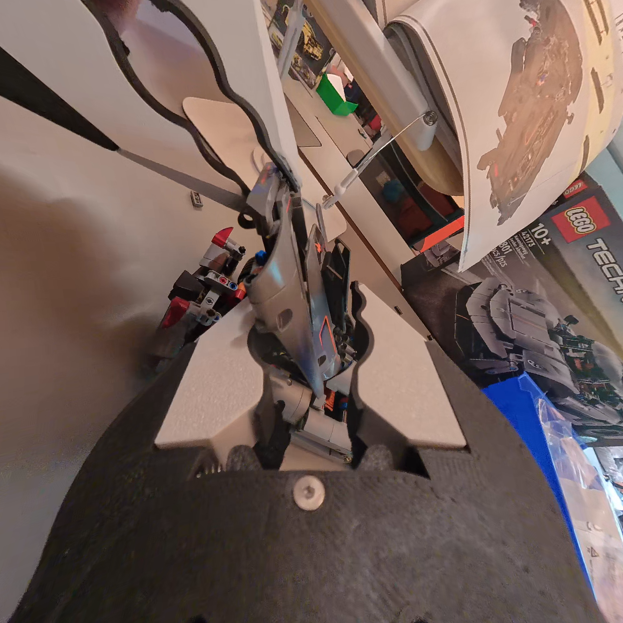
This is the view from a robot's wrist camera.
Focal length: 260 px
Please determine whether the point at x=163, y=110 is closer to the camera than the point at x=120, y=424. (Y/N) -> N
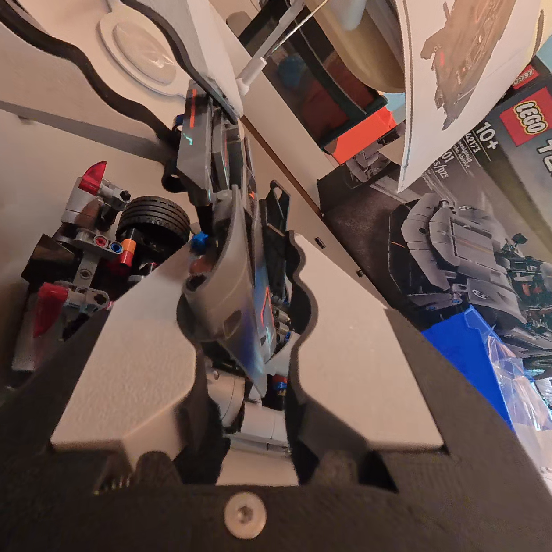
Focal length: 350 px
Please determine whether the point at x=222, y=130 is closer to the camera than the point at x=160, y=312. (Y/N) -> N
